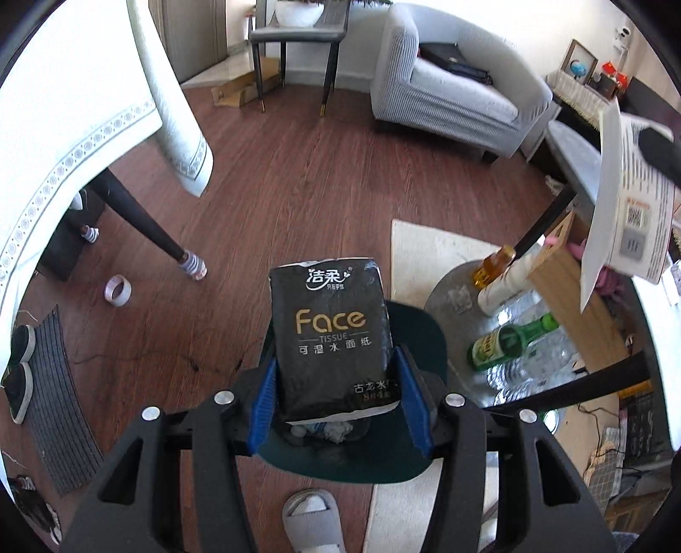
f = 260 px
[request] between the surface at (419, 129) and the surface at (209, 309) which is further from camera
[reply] The surface at (419, 129).
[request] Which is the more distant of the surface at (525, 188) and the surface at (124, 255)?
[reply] The surface at (525, 188).
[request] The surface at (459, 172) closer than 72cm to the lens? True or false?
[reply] False.
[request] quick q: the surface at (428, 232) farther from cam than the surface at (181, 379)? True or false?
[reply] True.
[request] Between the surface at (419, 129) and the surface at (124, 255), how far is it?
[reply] 133.8cm.
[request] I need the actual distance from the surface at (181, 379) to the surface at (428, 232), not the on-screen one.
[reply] 78.1cm.
